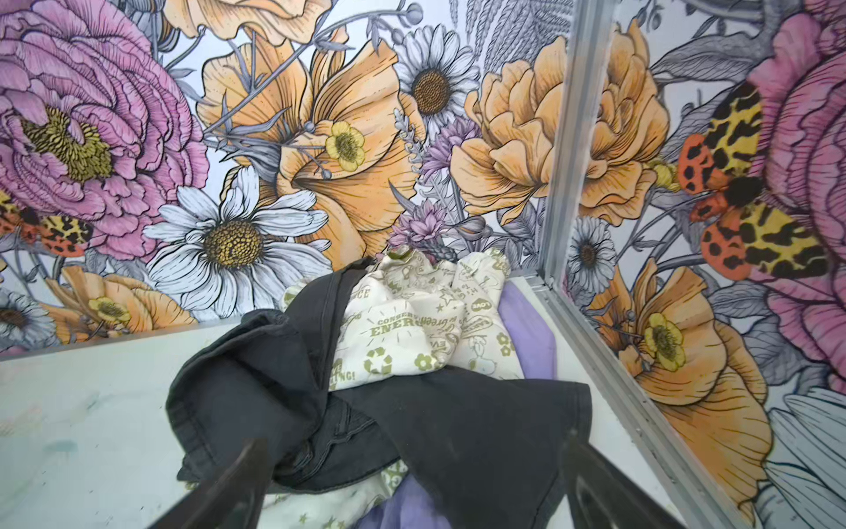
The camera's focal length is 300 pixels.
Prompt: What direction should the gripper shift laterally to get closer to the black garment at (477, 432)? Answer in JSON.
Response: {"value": "right"}

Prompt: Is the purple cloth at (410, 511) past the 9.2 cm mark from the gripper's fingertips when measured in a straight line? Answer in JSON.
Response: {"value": true}

